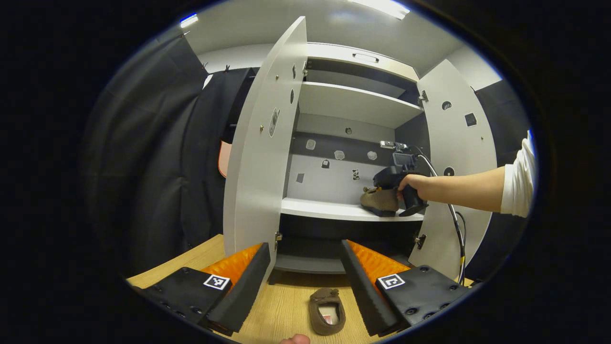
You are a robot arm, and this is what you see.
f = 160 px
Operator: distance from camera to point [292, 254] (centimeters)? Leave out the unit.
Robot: 44.5
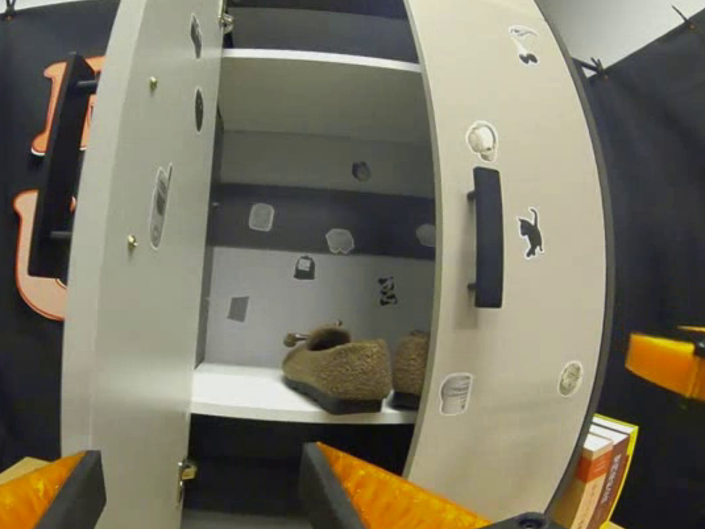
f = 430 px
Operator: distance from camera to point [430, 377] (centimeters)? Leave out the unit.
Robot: 41.6
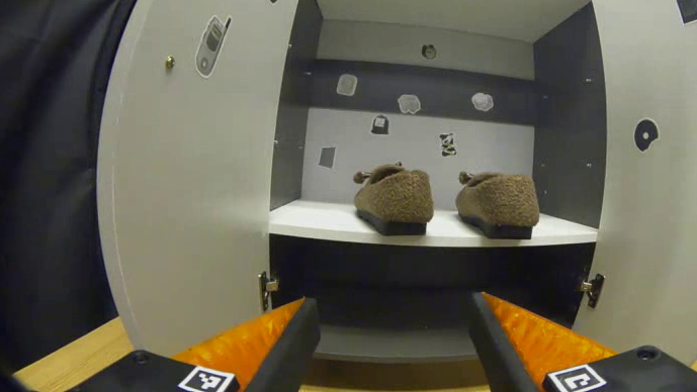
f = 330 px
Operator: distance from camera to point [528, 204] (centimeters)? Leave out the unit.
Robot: 34.4
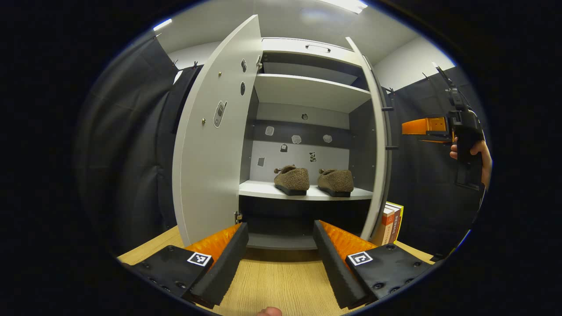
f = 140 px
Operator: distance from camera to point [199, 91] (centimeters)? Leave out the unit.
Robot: 13.9
